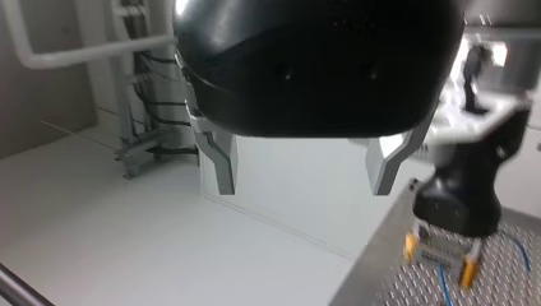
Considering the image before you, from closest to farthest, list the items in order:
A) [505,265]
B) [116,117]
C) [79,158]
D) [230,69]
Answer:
1. [230,69]
2. [505,265]
3. [79,158]
4. [116,117]

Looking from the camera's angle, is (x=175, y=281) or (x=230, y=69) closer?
(x=230, y=69)

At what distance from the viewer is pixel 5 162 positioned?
209.8 cm

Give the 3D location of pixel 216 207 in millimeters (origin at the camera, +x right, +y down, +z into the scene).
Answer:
(-278, 200, 1838)

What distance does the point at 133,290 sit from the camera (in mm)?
1379

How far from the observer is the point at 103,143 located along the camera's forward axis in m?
2.364

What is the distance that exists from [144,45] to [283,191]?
904 millimetres

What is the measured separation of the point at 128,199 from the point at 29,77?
0.965m

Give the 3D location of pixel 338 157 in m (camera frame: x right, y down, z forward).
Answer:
(0.237, -0.028, 1.434)

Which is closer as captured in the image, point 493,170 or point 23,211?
point 493,170

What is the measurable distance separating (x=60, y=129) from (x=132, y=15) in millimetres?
1002

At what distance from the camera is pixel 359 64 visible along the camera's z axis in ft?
0.260

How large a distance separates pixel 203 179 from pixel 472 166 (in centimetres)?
161.6

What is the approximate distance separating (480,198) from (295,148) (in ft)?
3.867

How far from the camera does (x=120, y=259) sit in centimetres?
150.1

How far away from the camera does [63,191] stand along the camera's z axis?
187.9 centimetres

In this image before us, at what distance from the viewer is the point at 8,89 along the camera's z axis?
2.065 meters

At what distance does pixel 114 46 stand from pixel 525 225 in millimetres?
1520

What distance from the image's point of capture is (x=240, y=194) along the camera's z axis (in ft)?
5.867

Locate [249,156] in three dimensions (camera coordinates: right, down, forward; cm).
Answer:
(-10.9, -3.8, 166.7)

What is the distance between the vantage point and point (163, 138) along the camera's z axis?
210.4 centimetres

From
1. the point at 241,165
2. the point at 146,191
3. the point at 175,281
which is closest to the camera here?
the point at 175,281

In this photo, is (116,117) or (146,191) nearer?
(146,191)
